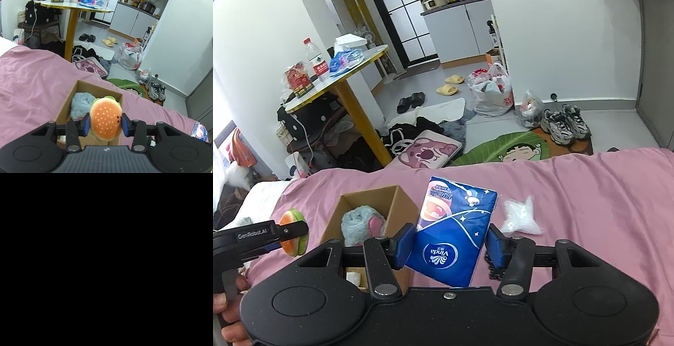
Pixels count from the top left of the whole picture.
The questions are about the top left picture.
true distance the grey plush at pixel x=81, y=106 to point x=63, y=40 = 1.409 m.
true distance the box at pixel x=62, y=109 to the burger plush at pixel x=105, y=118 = 0.164 m.
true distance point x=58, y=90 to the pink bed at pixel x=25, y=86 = 0.142 m.
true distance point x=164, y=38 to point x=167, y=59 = 0.253 m.
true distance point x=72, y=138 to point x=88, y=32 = 2.201 m.
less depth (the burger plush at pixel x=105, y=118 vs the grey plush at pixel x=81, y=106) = The burger plush.
